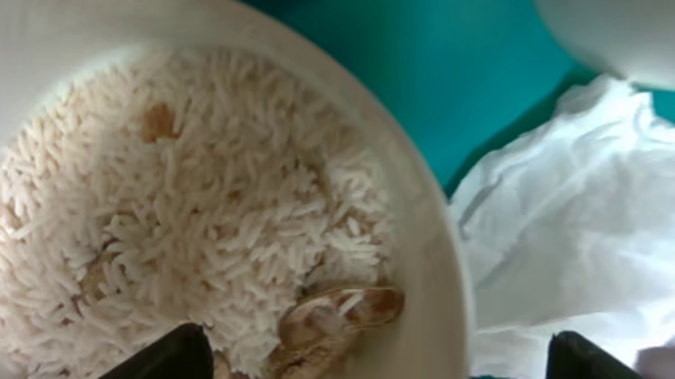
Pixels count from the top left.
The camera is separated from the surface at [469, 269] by 112 mm.
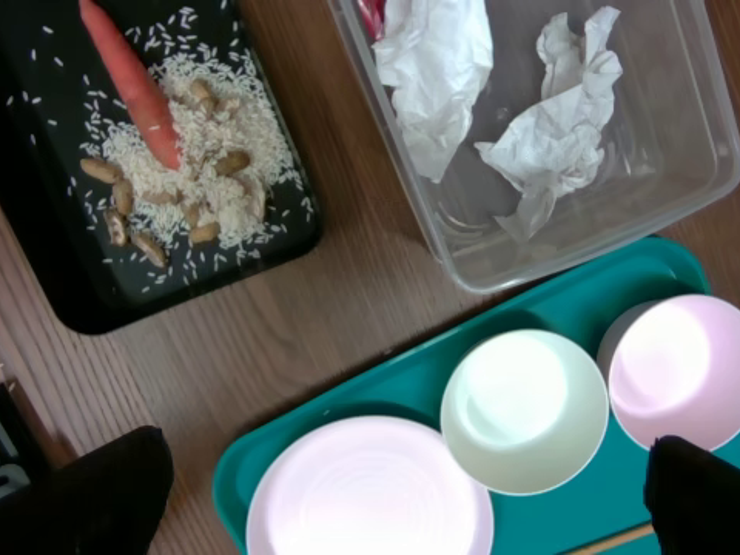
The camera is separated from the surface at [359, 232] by 376 mm.
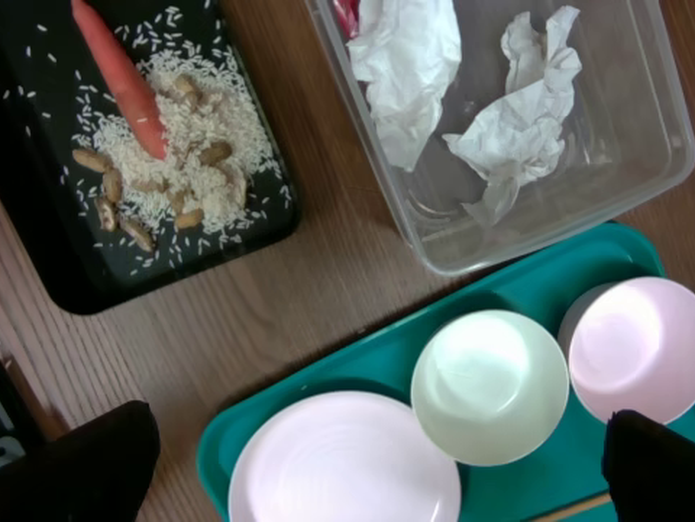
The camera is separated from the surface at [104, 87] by 356 mm.
